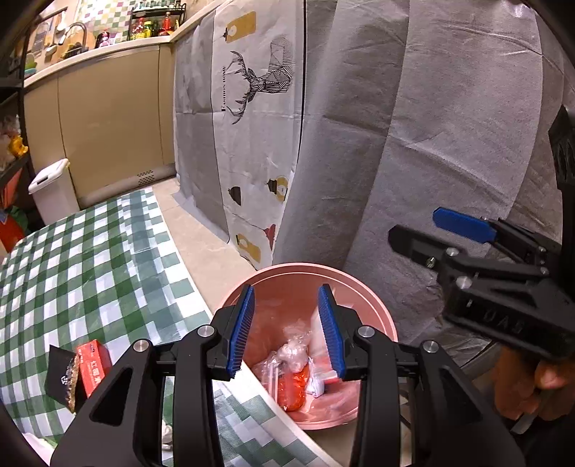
Who is nearer to the camera, the spot at pixel [314, 84] or the spot at pixel [243, 60]?
spot at pixel [314, 84]
Which is the far one, the spot at pixel [169, 180] or the spot at pixel [445, 295]?
spot at pixel [169, 180]
Find how much deeper the spot at pixel [355, 282] is than the spot at pixel [368, 334] in this image. (in millimeters) Number only.
262
